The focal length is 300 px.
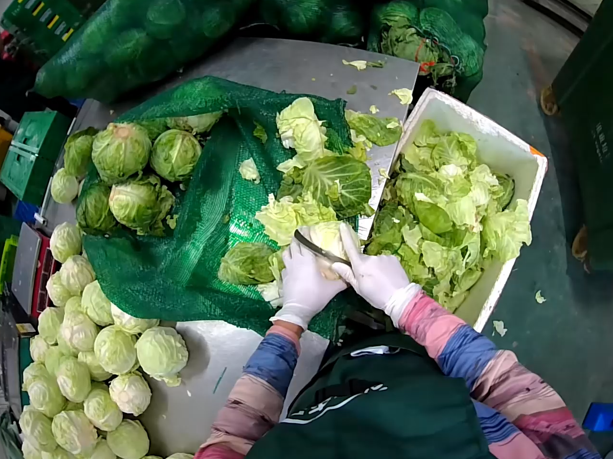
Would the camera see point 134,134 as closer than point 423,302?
No

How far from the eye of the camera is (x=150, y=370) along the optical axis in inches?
21.02

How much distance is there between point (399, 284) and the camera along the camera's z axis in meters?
0.427

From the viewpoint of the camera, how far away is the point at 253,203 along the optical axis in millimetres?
669

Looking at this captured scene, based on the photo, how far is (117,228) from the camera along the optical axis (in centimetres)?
67.4

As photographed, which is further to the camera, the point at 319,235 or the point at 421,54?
the point at 421,54

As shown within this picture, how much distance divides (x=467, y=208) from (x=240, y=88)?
0.626 metres

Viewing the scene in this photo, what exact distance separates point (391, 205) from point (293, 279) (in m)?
0.347

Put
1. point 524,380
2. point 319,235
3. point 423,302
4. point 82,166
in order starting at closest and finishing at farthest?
point 524,380
point 423,302
point 319,235
point 82,166

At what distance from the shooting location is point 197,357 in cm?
62.3

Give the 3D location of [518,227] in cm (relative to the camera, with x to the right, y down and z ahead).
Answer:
(56.2, -0.9, 63.5)

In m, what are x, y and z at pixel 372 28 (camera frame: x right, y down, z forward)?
(0.201, -0.649, 0.769)

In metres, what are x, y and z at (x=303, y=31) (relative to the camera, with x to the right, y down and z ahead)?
(-0.021, -0.679, 0.842)

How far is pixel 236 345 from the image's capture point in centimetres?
60.9

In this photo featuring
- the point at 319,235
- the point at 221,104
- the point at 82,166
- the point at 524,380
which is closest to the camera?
the point at 524,380

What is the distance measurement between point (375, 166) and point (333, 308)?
1.057ft

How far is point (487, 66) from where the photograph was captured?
55.26 inches

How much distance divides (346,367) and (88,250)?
59.3 cm

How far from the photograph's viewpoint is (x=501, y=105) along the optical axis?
1.369 metres

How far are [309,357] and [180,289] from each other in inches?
11.52

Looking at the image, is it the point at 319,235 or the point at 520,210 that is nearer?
the point at 319,235

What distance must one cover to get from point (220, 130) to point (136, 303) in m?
0.460

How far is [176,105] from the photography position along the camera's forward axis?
0.593 metres
